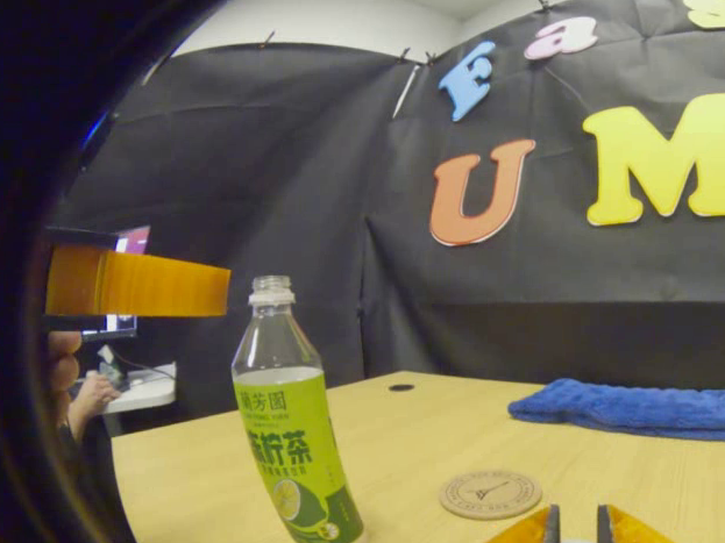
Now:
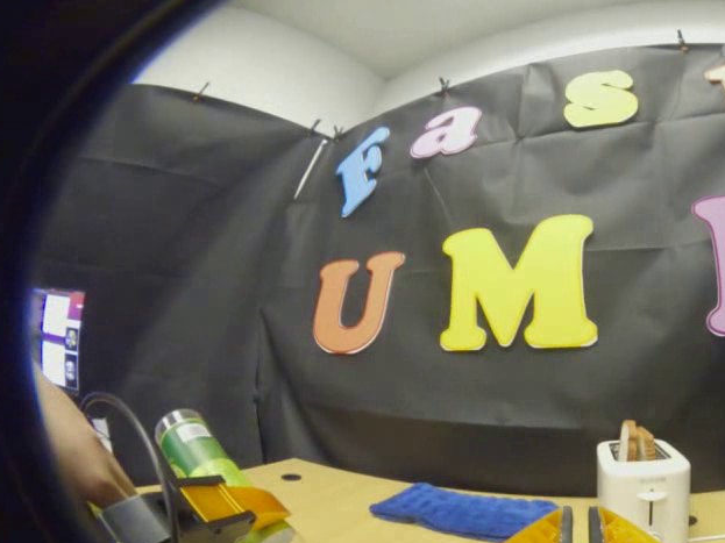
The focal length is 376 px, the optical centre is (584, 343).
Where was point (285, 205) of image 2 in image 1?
[385, 122]
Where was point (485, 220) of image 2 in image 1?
[628, 100]
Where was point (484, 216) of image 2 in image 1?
[626, 98]
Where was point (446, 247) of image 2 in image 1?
[586, 125]
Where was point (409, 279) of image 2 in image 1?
[542, 162]
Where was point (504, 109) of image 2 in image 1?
[620, 17]
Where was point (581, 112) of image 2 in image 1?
[706, 17]
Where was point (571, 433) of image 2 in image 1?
out of view
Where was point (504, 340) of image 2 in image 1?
[665, 209]
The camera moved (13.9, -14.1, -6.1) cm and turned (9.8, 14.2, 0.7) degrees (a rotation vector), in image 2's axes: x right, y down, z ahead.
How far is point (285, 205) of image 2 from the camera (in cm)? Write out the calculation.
Same point in image 1: (385, 122)
Lens distortion: too large to triangulate
Depth ≈ 92.9 cm
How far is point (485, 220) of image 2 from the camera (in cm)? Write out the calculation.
Same point in image 1: (628, 100)
Lens distortion: too large to triangulate
Depth ≈ 77.6 cm
